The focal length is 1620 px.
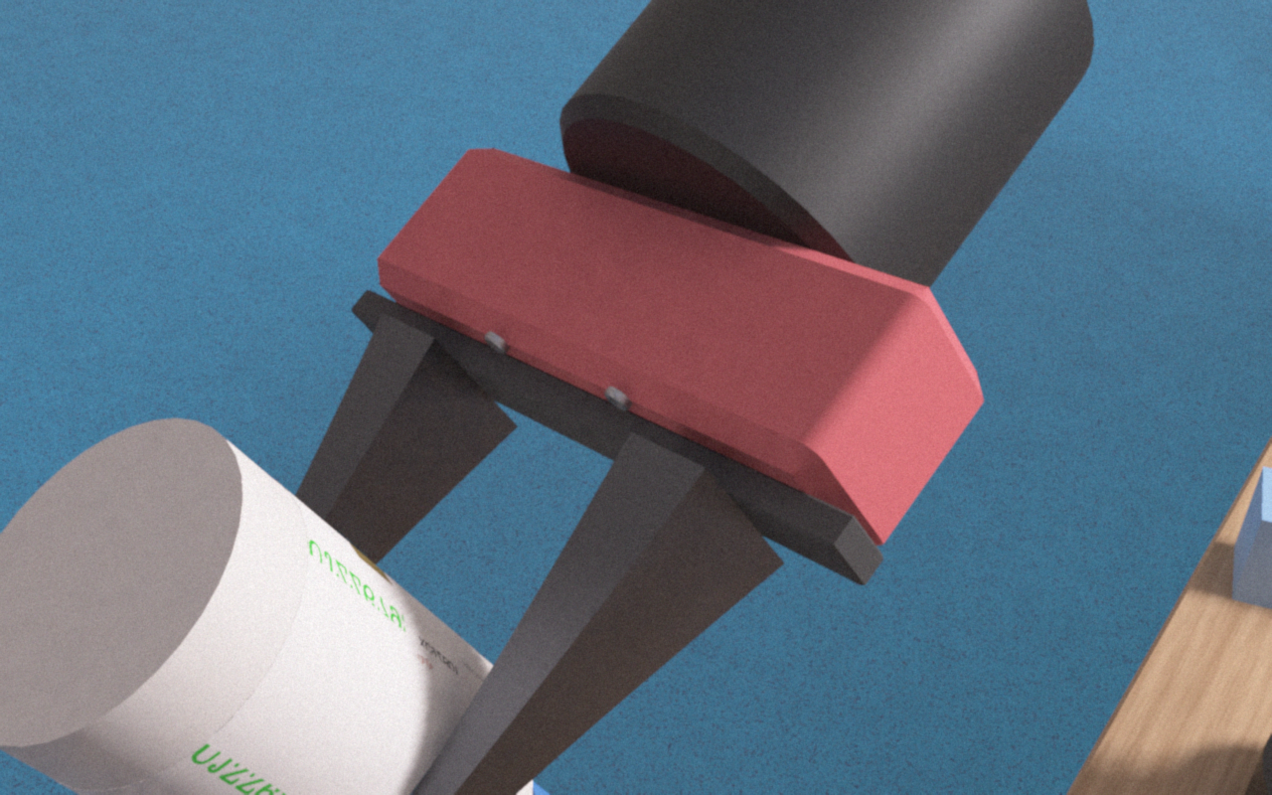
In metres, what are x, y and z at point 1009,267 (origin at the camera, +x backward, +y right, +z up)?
(-2.704, 0.625, 0.217)

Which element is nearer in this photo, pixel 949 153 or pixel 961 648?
pixel 949 153

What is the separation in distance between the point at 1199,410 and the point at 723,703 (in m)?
0.960

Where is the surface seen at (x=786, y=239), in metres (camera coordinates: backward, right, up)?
(-0.271, 0.025, 0.026)

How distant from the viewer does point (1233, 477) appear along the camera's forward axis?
2280 mm

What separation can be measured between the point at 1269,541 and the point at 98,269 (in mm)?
2214

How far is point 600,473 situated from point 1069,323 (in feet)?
2.798

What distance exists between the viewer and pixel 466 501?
2156 millimetres

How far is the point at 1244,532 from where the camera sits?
69.5cm

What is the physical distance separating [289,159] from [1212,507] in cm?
165.8

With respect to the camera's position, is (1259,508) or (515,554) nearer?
(1259,508)

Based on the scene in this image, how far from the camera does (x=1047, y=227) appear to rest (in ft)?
9.253

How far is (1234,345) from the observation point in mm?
2551

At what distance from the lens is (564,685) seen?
0.249 m

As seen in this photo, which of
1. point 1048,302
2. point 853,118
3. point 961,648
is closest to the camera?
point 853,118

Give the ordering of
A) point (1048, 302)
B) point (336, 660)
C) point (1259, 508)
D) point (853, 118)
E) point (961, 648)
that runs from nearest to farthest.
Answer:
point (336, 660) < point (853, 118) < point (1259, 508) < point (961, 648) < point (1048, 302)

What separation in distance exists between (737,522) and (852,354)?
3.3 centimetres

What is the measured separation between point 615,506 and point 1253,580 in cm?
50.1

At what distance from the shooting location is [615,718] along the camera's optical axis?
186.2 centimetres

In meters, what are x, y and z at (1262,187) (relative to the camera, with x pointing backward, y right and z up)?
(-2.978, 1.155, 0.387)

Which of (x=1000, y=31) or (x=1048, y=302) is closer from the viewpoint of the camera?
(x=1000, y=31)

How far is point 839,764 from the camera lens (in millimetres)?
1824

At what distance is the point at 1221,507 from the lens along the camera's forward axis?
7.302 feet
